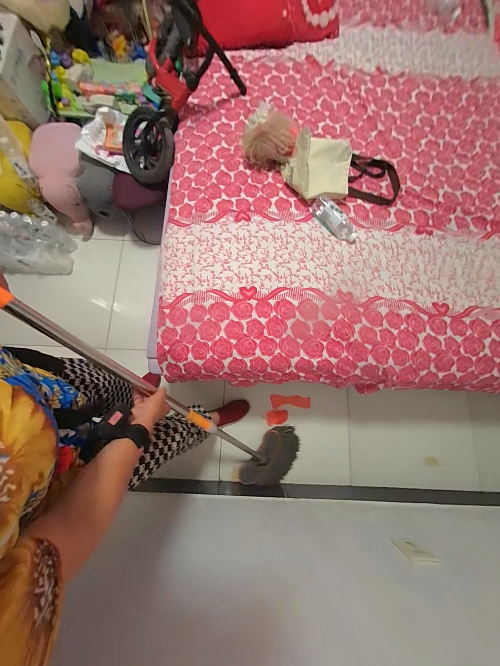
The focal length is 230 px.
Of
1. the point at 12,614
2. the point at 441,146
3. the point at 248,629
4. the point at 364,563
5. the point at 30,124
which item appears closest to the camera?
the point at 12,614

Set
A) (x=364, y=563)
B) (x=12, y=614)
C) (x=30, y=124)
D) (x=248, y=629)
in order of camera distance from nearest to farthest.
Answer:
1. (x=12, y=614)
2. (x=248, y=629)
3. (x=364, y=563)
4. (x=30, y=124)

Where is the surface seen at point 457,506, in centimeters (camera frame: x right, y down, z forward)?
(83.1, 69.5, 92.9)

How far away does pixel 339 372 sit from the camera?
73.2 cm

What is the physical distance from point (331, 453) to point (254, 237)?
104.0 cm

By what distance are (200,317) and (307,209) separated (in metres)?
0.537

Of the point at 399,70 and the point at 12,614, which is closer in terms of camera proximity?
the point at 12,614

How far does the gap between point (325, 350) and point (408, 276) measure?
38.0 cm

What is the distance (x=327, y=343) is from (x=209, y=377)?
38.9 centimetres

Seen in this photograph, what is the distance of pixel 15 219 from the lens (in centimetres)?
111.0

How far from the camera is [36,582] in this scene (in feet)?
0.620

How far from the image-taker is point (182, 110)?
92.3cm

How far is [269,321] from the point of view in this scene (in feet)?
2.371

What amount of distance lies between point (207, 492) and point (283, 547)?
0.399 m

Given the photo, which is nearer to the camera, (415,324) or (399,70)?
(415,324)

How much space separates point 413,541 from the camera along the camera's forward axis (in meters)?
0.702

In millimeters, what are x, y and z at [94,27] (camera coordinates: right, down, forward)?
(-784, -1538, 1171)

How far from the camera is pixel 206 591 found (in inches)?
21.34

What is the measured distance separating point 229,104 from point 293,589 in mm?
1564

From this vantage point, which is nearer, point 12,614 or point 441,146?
point 12,614

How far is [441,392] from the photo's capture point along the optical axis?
1.255 metres

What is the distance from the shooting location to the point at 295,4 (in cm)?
94.8

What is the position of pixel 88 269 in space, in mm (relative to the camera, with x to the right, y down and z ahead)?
(-961, -380, 1381)
